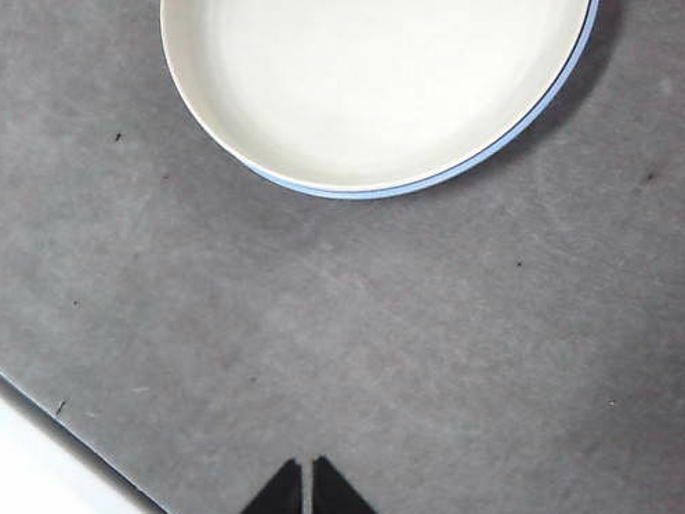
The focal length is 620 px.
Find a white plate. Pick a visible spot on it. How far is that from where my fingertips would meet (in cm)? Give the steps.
Where the fingertips would meet: at (308, 479), depth: about 12.3 cm
White plate: at (376, 76), depth: about 32.0 cm
Ahead = object depth - fingertip depth = 32.0 - 12.3 = 19.7 cm
Right of the fingertips: about 3.6 cm
Down from the fingertips: about -15.9 cm
Straight-line distance = sqrt(ahead^2 + right^2 + down^2) = sqrt(19.7^2 + 3.6^2 + (-15.9)^2) = 25.6 cm
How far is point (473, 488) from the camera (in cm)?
27.6
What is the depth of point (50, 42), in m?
0.393
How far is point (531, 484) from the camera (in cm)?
26.9
